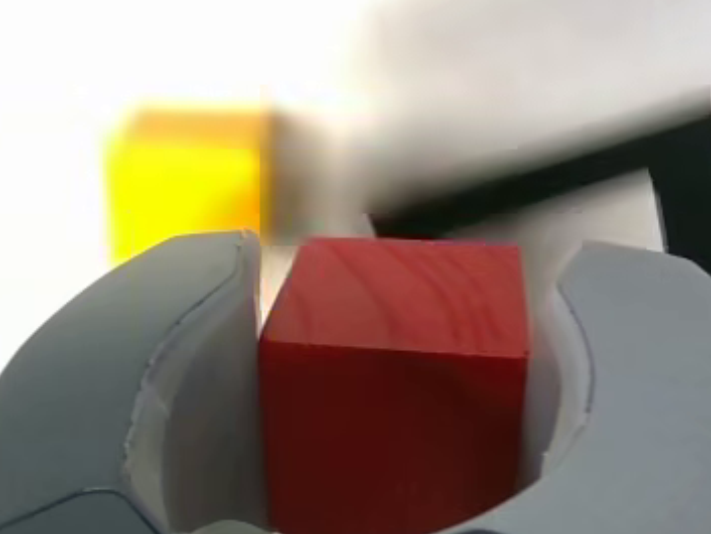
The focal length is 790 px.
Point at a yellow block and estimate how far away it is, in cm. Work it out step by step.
Position in the image: (186, 168)
Edge pixels: (109, 185), (268, 185)
Size in pixels = 268 - 109 = 159 px
Physical size ≈ 3.9 cm
Depth = focal length · physical size / size in pixels = 790 · 3.9 / 159 = 19.4 cm
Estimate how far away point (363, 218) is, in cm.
23.7
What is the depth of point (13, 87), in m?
0.228
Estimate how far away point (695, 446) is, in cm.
6.9
